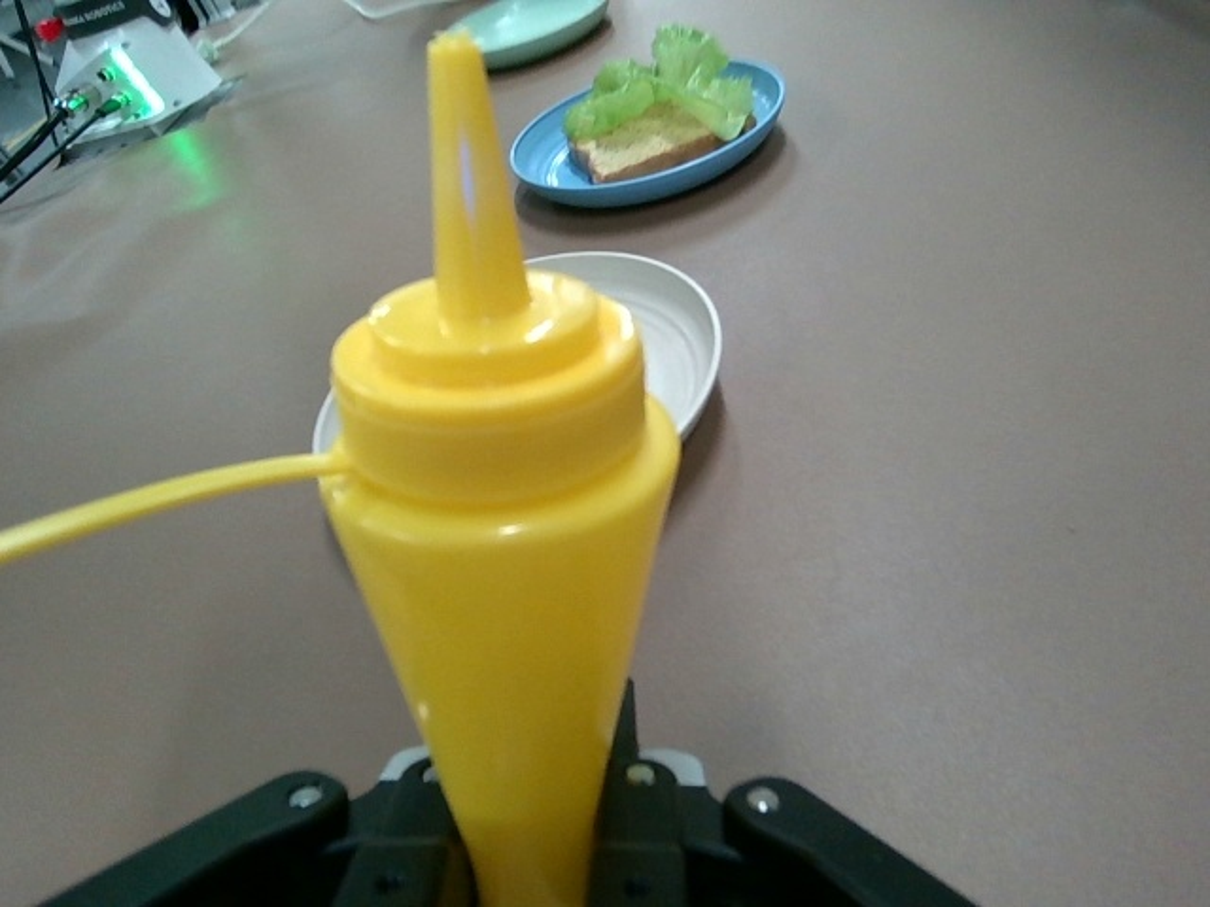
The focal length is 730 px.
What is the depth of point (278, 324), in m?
0.487
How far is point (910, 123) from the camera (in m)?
0.470
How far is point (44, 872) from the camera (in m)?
0.249
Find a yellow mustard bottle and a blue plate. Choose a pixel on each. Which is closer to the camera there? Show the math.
Yellow mustard bottle: pixel (498, 505), depth ≈ 8.0 cm
Blue plate: pixel (539, 155), depth ≈ 54.4 cm
Compare the depths: 8.0 < 54.4
Closer: yellow mustard bottle
